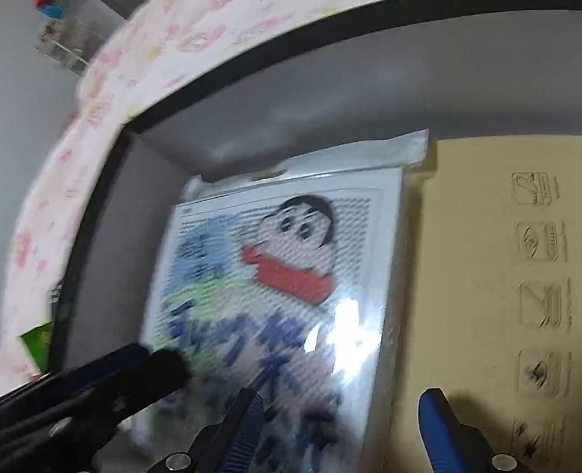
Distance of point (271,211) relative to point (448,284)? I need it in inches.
approx 3.9in
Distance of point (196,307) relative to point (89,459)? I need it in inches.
approx 4.6in
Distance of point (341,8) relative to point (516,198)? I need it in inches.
approx 12.1in
